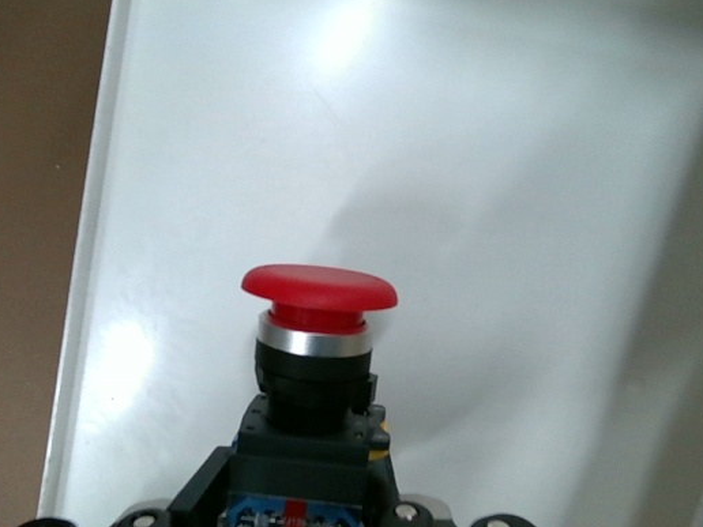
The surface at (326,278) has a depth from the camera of 135 mm.
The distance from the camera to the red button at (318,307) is 122 mm.
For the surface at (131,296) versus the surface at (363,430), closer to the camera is the surface at (363,430).
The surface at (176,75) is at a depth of 289 mm.
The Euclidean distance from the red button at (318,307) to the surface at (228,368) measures 196 mm.
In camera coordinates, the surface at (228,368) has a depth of 301 mm.
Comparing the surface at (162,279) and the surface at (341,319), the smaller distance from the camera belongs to the surface at (341,319).
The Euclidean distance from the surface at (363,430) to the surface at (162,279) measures 207 mm.
